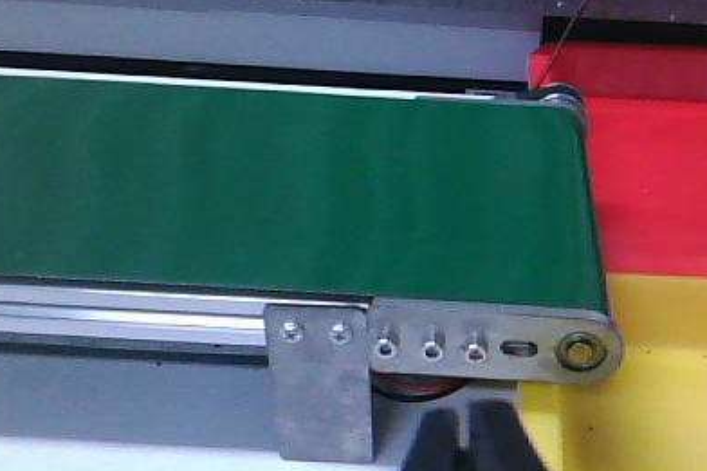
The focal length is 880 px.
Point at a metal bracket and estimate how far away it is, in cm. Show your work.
Pixel: (318, 343)
Edges: (272, 385), (368, 379)
Size in pixels = √((368 − 272)² + (385 − 379)²) = 96 px
Actual size ≈ 3.3 cm
Depth = focal length × actual size / size in pixels = 880 × 3.3 / 96 = 30.2 cm
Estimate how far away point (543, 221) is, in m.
0.33
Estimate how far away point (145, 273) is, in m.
0.30
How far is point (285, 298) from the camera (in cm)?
28.9
